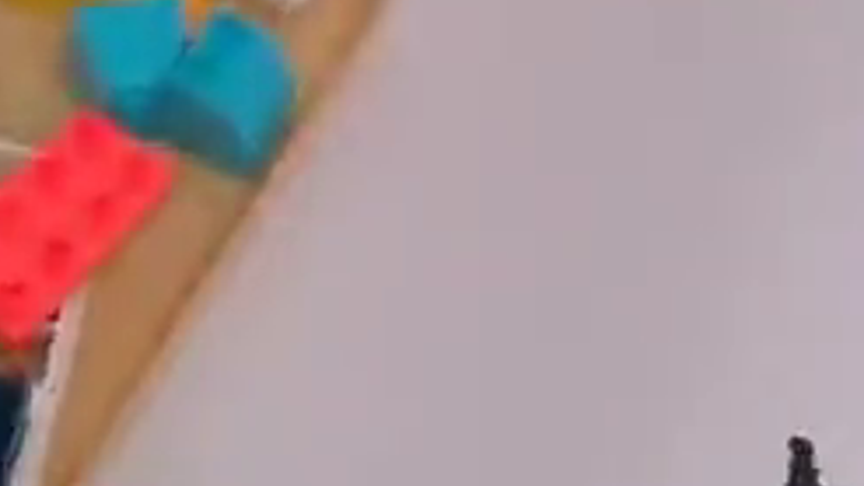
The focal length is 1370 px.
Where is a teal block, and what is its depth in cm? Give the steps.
Position in the image: (127, 43)
Endpoints: (71, 61), (180, 61)
Apparent size = 180 - 71 = 109 px
Physical size ≈ 3.0 cm
Depth = focal length · physical size / apparent size = 1370 · 3.0 / 109 = 37.7 cm
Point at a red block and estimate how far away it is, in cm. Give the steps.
Position in the image: (57, 218)
Endpoints: (2, 182), (96, 266)
Apparent size = √((96 - 2)² + (266 - 182)²) = 126 px
Physical size ≈ 3.2 cm
Depth = focal length · physical size / apparent size = 1370 · 3.2 / 126 = 34.8 cm
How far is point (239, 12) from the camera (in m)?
0.430
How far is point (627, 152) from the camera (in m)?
0.436
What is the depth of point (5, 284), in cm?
33.3
